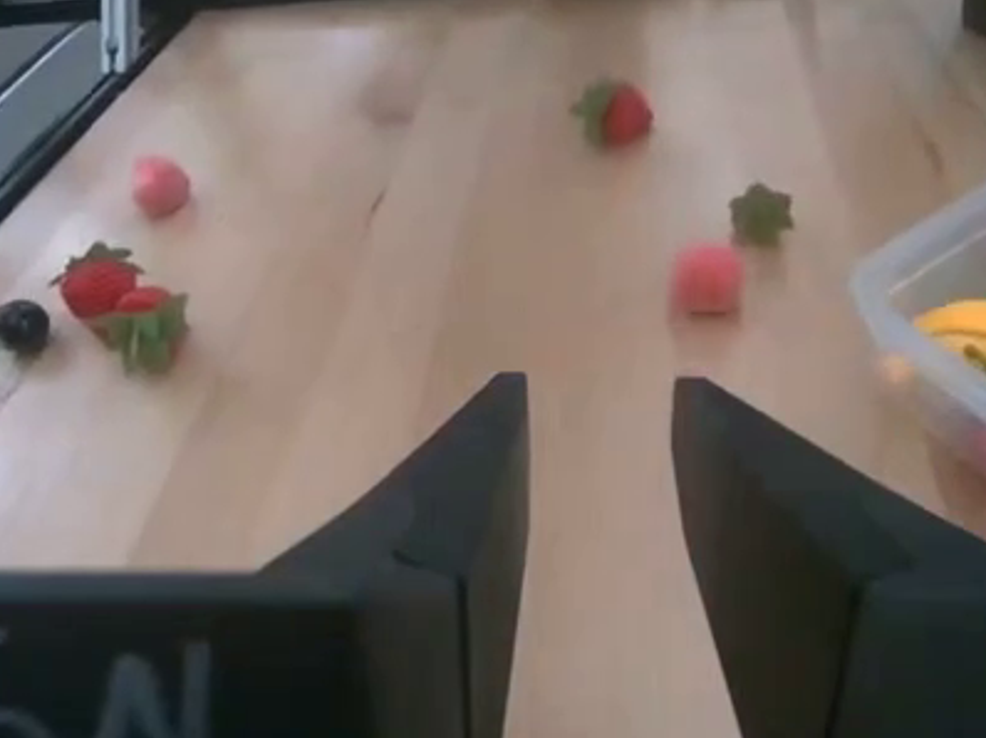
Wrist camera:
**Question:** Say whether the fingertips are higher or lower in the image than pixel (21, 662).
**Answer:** Higher.

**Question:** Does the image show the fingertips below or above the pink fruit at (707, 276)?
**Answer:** Below.

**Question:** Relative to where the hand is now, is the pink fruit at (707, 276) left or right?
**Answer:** Right.

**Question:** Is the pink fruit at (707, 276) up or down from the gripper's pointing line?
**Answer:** Down.

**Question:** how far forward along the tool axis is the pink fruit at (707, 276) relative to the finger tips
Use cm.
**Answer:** Approx. 21.8cm.

